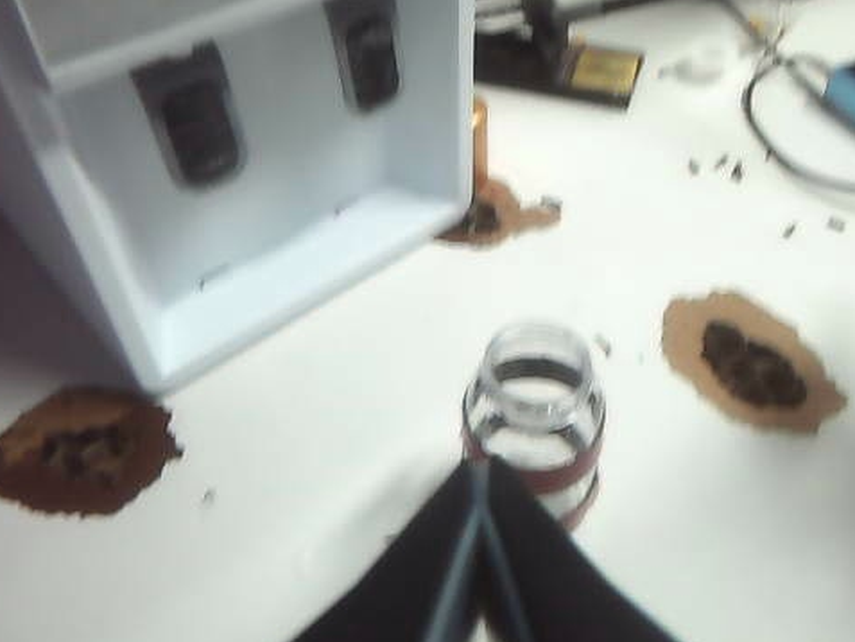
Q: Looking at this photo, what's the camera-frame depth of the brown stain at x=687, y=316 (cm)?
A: Approximately 52 cm.
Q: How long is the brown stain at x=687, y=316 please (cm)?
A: Approximately 11 cm.
